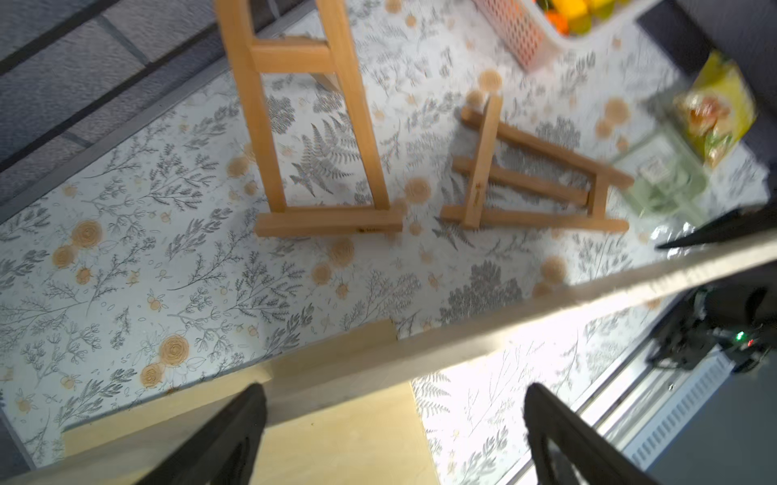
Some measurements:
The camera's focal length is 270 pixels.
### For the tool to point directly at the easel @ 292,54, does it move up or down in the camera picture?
Up.

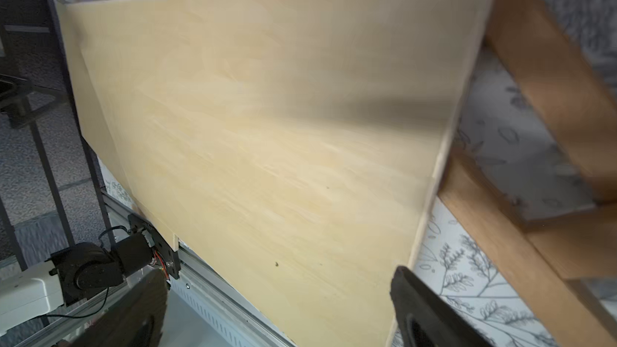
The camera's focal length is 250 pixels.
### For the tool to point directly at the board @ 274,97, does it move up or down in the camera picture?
Up.

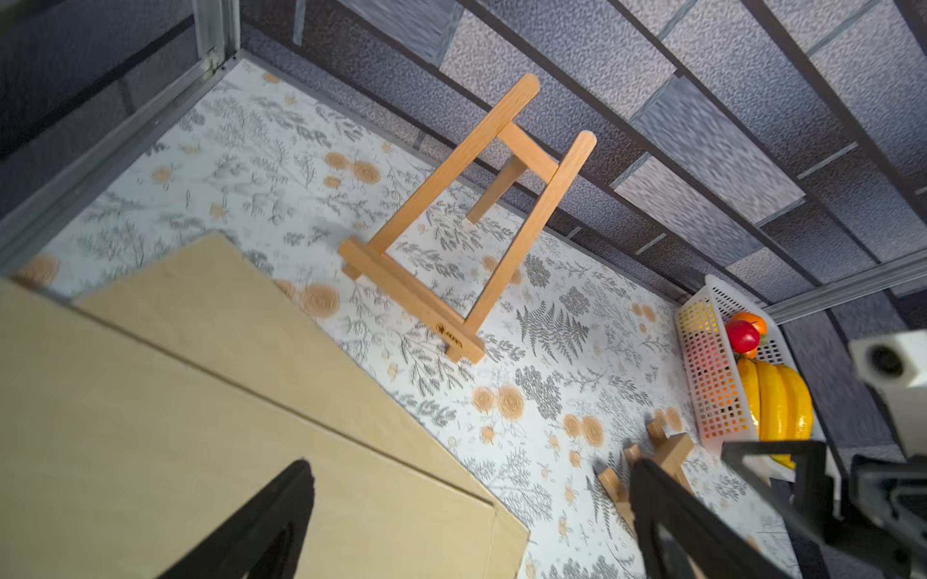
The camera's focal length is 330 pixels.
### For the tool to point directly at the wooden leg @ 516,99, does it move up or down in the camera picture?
Up.

